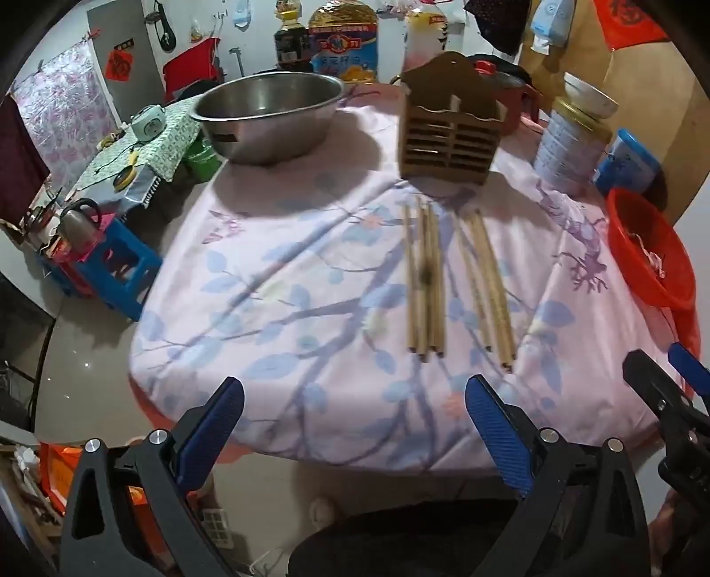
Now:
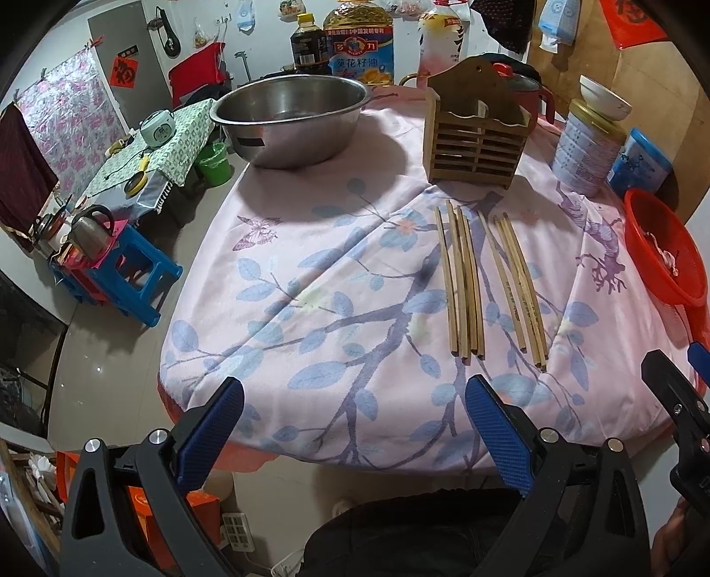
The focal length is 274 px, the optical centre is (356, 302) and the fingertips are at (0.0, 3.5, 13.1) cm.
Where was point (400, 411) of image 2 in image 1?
[350, 407]
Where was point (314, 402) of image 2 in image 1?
[266, 393]
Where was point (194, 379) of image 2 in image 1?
[158, 367]
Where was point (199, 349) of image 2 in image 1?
[164, 339]
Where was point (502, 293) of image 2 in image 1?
[469, 289]
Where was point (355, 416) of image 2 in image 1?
[305, 409]
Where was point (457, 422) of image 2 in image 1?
[410, 421]
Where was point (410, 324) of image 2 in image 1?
[366, 318]
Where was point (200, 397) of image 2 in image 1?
[163, 385]
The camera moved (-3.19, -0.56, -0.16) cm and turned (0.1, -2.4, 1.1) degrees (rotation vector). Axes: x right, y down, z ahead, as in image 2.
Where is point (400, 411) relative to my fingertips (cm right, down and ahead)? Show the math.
In image 1: (350, 407)
Lens distortion: too large to triangulate
Depth: about 22.2 cm
Right of the camera: about 3.8 cm
Down from the camera: about 9.5 cm
Offset = (right, down, depth) - fingertips = (3.8, 9.5, 22.2) - (0.0, 3.5, 13.1) = (3.8, 6.0, 9.1) cm
Between the fingers? no
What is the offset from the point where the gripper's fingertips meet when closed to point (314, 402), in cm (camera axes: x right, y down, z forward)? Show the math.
In image 1: (266, 393)
Lens distortion: too large to triangulate
Depth: about 22.8 cm
Right of the camera: about -3.7 cm
Down from the camera: about 8.9 cm
Offset = (right, down, depth) - fingertips = (-3.7, 8.9, 22.8) - (0.0, 3.5, 13.1) = (-3.7, 5.4, 9.7) cm
Between the fingers? no
